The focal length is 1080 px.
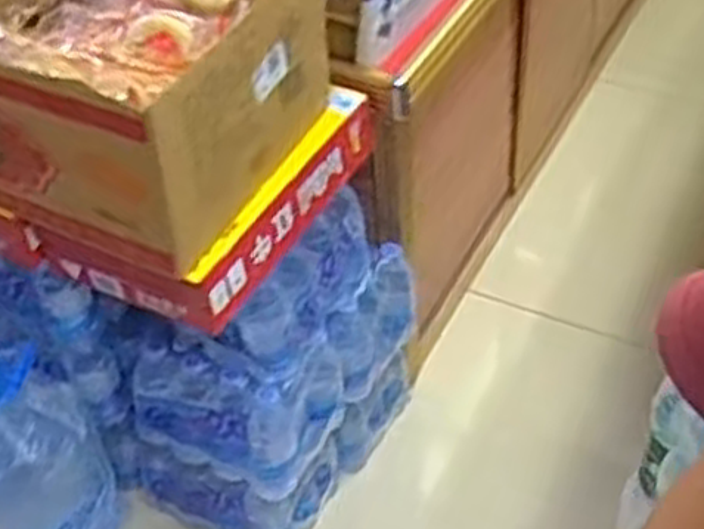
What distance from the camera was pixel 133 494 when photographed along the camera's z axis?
171.2 centimetres

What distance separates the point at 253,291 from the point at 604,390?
35.82 inches

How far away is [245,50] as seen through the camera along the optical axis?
1134 millimetres

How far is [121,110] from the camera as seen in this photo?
42.23 inches

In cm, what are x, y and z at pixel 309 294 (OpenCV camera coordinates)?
(-5.8, 4.0, 146.2)

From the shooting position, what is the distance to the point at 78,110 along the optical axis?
1.10 m

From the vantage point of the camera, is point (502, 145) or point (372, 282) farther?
point (502, 145)

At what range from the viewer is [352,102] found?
141.9cm

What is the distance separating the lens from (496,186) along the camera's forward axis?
6.957 ft

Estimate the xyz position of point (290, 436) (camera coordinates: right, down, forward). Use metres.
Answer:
(-0.086, 0.238, 1.510)

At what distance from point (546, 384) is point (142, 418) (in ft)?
2.58

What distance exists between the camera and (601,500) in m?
2.08

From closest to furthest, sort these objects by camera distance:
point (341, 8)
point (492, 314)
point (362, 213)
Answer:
point (341, 8), point (362, 213), point (492, 314)

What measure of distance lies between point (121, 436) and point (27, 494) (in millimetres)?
221

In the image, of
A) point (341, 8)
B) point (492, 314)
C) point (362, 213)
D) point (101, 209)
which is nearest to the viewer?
point (101, 209)

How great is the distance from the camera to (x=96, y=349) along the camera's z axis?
5.086 ft

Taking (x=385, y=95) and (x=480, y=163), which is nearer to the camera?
(x=385, y=95)

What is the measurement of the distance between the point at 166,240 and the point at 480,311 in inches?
35.18

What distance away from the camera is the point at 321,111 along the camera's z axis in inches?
54.82

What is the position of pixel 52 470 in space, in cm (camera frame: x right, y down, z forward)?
(-40.9, 28.0, 149.9)

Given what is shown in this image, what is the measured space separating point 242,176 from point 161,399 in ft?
1.42

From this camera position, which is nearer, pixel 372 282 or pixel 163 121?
pixel 163 121

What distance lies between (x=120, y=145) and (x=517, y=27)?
0.96 m
